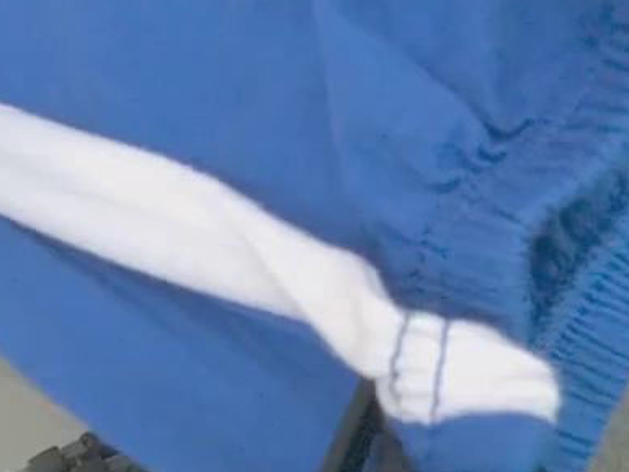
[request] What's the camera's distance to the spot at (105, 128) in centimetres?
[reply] 16.6 centimeters
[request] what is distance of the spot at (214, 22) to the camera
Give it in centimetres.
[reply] 15.6 centimeters
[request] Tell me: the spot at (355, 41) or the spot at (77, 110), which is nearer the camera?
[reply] the spot at (355, 41)
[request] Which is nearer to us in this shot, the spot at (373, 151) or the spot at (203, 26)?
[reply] the spot at (373, 151)
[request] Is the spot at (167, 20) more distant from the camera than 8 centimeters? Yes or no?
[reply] yes
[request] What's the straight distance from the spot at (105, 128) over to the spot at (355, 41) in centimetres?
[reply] 6.0 centimeters
